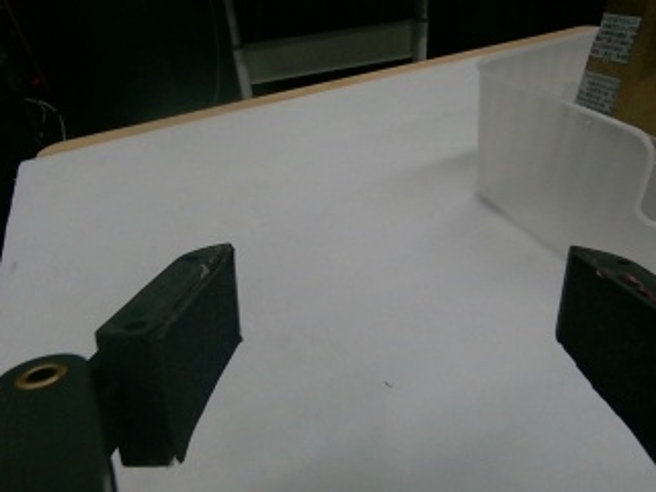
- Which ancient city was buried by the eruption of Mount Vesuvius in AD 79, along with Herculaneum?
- Pompeii
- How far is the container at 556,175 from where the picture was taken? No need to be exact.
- 24 cm
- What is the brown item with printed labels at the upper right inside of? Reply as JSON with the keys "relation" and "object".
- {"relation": "in", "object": "translucent plastic bin"}
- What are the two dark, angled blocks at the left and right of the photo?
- They are the fingers of the gripper.
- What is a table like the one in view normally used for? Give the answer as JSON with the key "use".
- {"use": "holding things on a flat surface for work or meals"}
